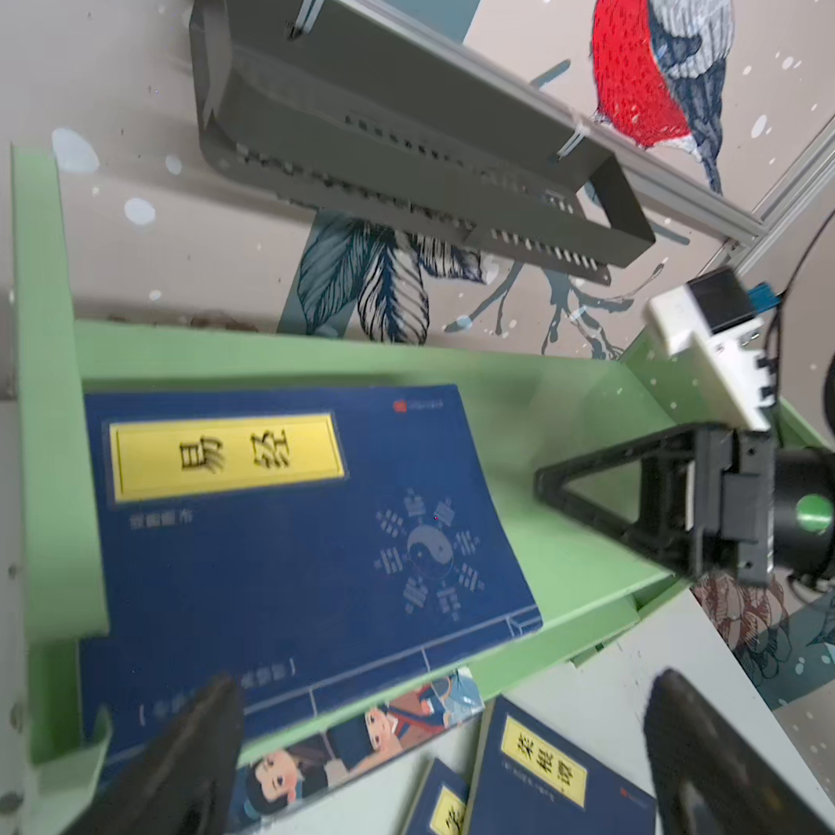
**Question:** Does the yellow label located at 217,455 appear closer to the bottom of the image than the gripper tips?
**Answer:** No.

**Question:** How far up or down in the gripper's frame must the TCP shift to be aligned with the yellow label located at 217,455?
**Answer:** Go 0.033 m down.

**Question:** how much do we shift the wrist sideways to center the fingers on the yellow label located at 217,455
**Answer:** It comes to 0.091 m to the left.

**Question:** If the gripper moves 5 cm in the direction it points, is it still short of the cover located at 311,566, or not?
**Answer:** yes

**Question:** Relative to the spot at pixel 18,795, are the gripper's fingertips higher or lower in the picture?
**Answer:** The gripper's fingertips are higher in the picture.

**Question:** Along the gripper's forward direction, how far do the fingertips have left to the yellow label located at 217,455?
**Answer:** Close to 0.126 m.

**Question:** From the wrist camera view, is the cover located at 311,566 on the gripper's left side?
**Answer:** yes

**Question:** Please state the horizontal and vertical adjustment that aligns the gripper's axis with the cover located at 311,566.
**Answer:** It's 0.051 m to the left and 0.067 m down in the gripper's frame.

